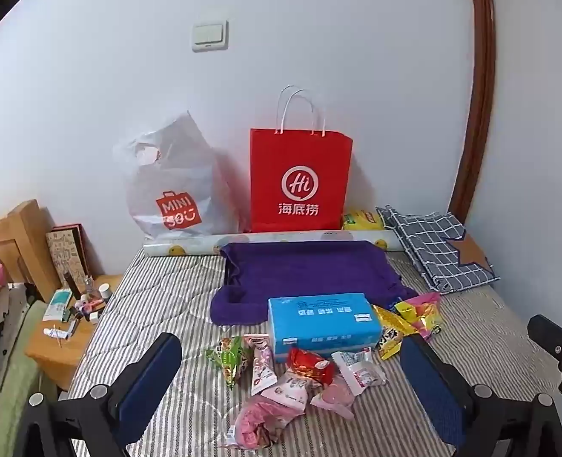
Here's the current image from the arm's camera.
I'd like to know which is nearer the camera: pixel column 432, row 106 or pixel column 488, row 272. Pixel column 488, row 272
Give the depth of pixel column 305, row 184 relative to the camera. 602 mm
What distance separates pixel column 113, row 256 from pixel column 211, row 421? 713 mm
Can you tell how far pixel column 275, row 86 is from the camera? 579 mm
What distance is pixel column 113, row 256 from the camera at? 748 mm
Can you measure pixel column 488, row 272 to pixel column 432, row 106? 495 mm
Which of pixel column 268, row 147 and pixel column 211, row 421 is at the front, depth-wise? Pixel column 211, row 421
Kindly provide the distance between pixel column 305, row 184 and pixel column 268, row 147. 123 mm
